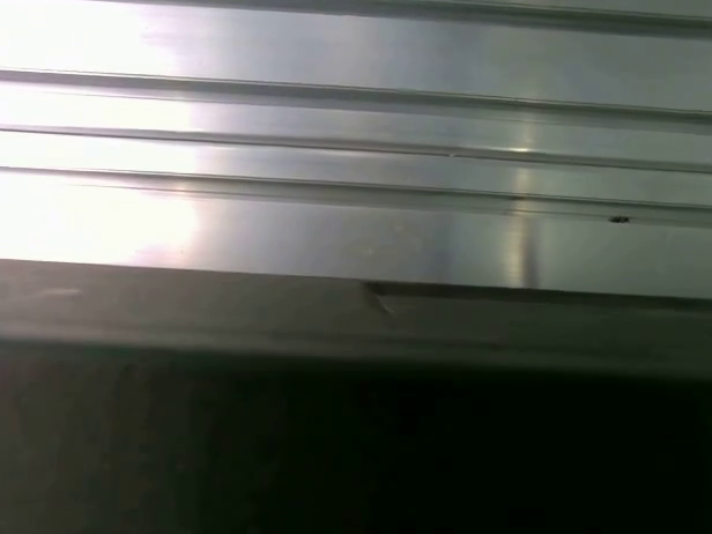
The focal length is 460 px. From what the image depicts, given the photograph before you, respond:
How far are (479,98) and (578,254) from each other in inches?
3.61

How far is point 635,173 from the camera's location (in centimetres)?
20.0

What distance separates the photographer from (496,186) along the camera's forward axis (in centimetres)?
20.0

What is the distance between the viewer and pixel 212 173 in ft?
0.649

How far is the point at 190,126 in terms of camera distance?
7.71 inches

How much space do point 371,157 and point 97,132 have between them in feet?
0.385

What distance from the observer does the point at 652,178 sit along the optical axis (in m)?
0.200

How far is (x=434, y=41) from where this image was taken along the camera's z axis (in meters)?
0.194

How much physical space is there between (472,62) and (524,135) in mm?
38

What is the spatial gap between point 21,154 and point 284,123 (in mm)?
113

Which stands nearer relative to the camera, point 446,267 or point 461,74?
point 461,74

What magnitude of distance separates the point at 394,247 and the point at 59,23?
17.0 centimetres

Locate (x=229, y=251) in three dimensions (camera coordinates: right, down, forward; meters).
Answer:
(-0.055, -0.007, 0.200)

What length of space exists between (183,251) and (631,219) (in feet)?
0.649

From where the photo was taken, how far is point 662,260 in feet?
0.737

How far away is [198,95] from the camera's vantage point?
195mm

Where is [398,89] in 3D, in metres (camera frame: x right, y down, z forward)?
(0.018, -0.075, 0.195)

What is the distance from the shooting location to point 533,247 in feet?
0.716

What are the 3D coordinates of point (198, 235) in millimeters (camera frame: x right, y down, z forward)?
(-69, -14, 200)
